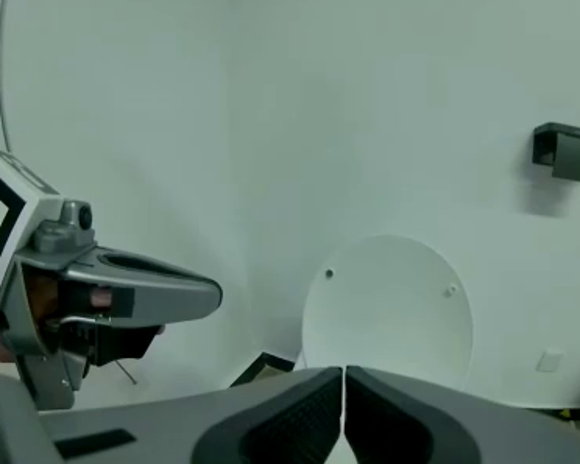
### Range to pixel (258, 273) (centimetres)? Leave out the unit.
103

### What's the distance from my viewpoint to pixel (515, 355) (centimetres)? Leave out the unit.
49

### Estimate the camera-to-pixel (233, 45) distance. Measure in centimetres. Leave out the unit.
84

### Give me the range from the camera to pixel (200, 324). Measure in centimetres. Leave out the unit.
87

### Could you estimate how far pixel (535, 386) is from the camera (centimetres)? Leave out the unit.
45

